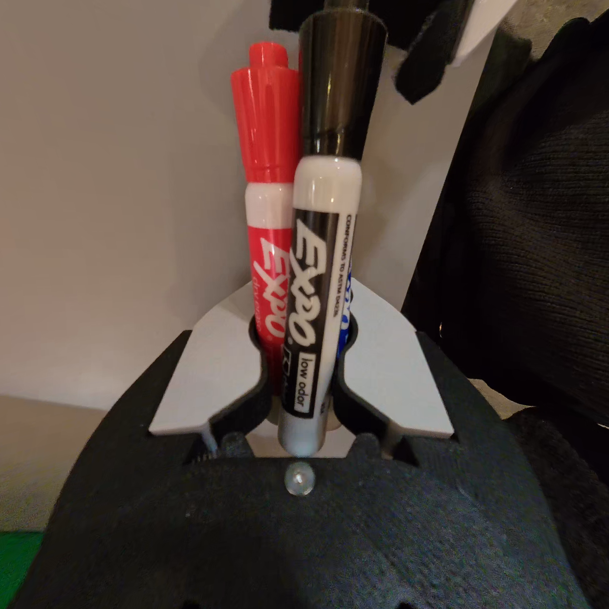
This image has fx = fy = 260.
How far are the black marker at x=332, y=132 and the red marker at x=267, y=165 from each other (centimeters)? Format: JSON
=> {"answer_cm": 1.9}
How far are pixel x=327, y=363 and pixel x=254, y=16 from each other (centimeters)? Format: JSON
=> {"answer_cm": 20.3}
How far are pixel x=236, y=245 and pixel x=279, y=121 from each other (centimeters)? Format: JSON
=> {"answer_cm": 11.9}
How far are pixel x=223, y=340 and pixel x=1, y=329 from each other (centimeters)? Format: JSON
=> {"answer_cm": 14.6}
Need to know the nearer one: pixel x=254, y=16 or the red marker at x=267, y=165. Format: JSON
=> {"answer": "red marker at x=267, y=165"}
